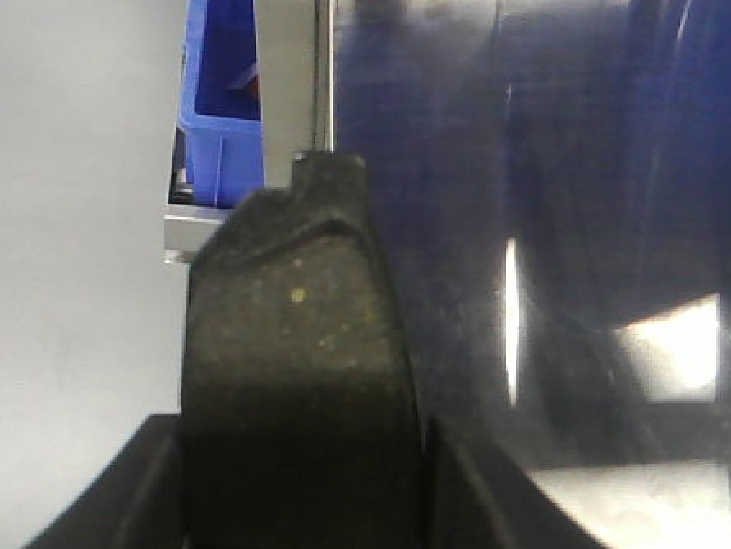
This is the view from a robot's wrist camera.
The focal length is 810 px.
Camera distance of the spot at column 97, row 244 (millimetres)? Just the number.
1354
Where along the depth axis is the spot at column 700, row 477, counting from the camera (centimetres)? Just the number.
37.7
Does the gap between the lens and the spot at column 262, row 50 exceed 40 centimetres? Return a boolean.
true
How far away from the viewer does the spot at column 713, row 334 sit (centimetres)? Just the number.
41.6
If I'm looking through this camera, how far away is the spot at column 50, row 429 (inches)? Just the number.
46.5
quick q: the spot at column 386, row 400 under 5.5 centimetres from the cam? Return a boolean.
false
